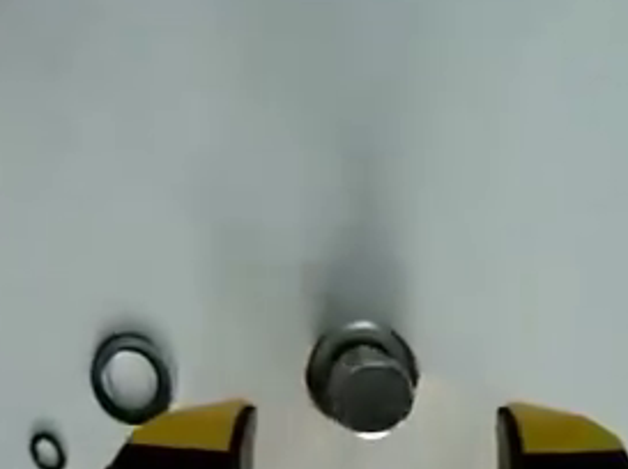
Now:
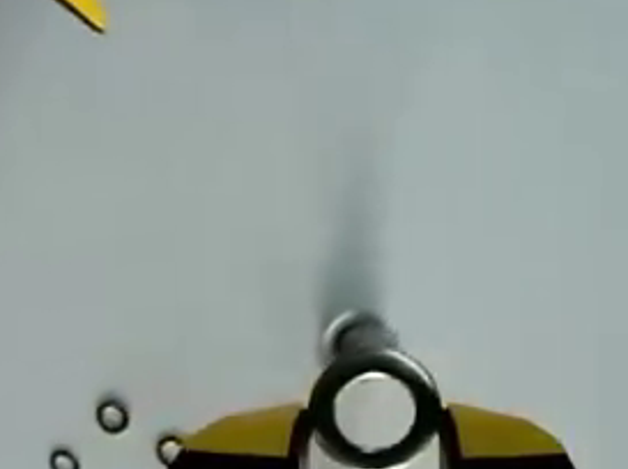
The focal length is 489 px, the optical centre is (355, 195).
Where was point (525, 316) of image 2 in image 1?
[617, 318]
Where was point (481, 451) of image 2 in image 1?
on the gripper
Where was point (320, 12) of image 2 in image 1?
out of view
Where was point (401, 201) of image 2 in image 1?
[431, 155]
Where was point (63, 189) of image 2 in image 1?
[0, 167]
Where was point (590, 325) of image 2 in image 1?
out of view
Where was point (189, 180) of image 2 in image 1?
[139, 143]
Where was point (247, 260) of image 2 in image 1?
[209, 247]
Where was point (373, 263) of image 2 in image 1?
[391, 247]
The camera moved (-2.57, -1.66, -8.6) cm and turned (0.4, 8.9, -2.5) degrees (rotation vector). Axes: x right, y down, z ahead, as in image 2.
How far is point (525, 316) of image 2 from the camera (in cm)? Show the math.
Match in image 1: (617, 318)
Lens distortion: too large to triangulate
Depth by eye ≈ 27.4 cm
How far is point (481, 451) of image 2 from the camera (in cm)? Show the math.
Match in image 1: it moves with the camera, so can't triangulate
Depth by eye ≈ 8.4 cm
